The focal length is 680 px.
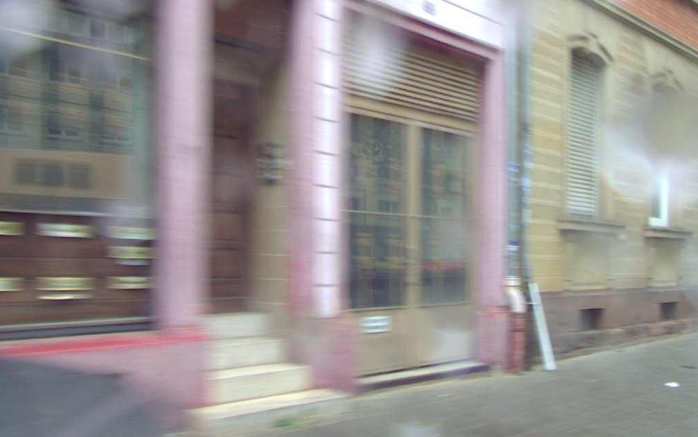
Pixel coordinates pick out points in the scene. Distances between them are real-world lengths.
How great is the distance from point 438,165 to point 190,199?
349 centimetres

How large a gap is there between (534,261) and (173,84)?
5058mm

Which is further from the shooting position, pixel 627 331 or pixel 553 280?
pixel 627 331

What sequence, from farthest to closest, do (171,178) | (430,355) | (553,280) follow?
(553,280), (430,355), (171,178)

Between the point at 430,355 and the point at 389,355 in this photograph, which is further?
the point at 430,355

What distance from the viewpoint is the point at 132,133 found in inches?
212

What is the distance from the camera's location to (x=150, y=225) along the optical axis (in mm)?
4967

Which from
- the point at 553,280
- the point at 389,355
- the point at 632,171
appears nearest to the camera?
the point at 389,355

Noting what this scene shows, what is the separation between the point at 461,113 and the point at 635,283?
4.43 m

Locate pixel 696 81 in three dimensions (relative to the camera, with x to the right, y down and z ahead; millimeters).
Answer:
(5782, -2180, 12041)

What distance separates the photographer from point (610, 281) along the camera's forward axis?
31.7 feet

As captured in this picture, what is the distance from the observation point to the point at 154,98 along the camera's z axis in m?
4.95

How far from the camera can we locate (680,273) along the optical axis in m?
11.5

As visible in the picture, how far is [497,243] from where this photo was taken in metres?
7.76

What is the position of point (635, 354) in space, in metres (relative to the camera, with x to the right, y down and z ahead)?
(3.68, 1.70, 9.04)

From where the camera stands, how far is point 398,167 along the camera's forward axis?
679 centimetres

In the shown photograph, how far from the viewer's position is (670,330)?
10.9 meters

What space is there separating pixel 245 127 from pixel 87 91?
6.44 ft

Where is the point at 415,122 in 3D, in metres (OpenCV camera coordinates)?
(0.66, -0.94, 7.07)

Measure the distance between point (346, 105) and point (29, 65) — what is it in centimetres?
297

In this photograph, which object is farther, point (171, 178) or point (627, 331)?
point (627, 331)

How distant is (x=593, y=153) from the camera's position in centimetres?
976

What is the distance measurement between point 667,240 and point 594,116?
2731 mm
